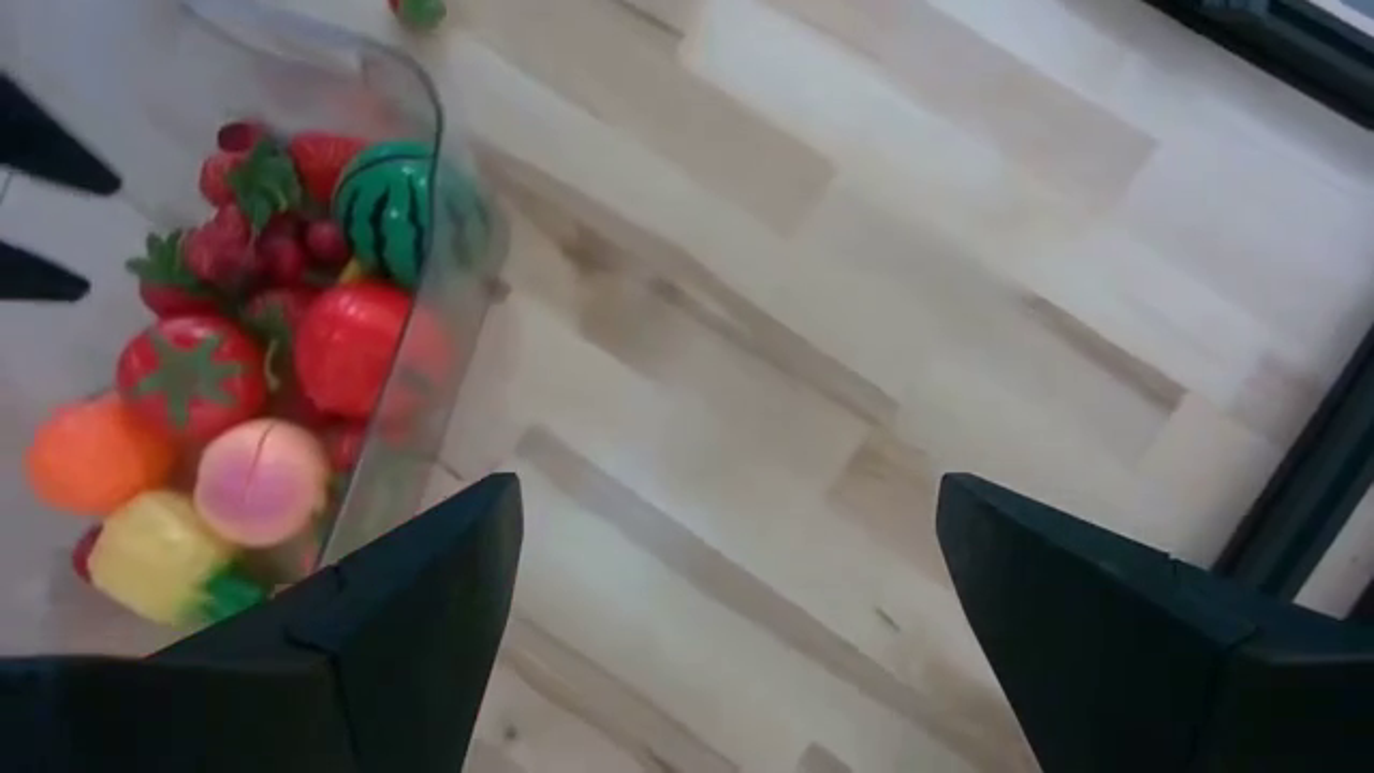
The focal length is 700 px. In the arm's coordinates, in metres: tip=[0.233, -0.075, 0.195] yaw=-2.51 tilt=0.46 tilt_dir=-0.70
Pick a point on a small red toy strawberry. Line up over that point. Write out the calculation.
Small red toy strawberry: at (174, 293)
Where the gripper would land: (760, 463)
Error right in the image: about -0.259 m
Error up in the image: about 0.075 m
Image right, in the arm's axes = (cos(yaw), sin(yaw)) = (cos(-2.51), sin(-2.51)) = (-0.807, -0.590)
Image up, in the arm's axes = (-sin(yaw), cos(yaw)) = (0.590, -0.807)
Move = error right * image right + error up * image up = -0.259 * (-0.807, -0.590) + 0.075 * (0.590, -0.807) = (0.253, 0.092) m
Goal = tip + move = (0.233, -0.075) + (0.253, 0.092) = (0.486, 0.017) m
Length of the move = sqrt(0.253^2 + 0.092^2) = 0.269 m
Lined up already (within 0.02 m)? 0.269 >= 0.02, so no
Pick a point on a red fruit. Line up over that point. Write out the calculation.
Red fruit: at (323, 151)
Where the gripper would land: (760, 463)
Error right in the image: about -0.192 m
Error up in the image: about 0.138 m
Image right, in the arm's axes = (cos(yaw), sin(yaw)) = (cos(-2.51), sin(-2.51)) = (-0.807, -0.590)
Image up, in the arm's axes = (-sin(yaw), cos(yaw)) = (0.590, -0.807)
Move = error right * image right + error up * image up = -0.192 * (-0.807, -0.590) + 0.138 * (0.590, -0.807) = (0.236, 0.002) m
Goal = tip + move = (0.233, -0.075) + (0.236, 0.002) = (0.469, -0.073) m
Length of the move = sqrt(0.236^2 + 0.002^2) = 0.236 m
Lined up already (within 0.02 m)? 0.236 >= 0.02, so no
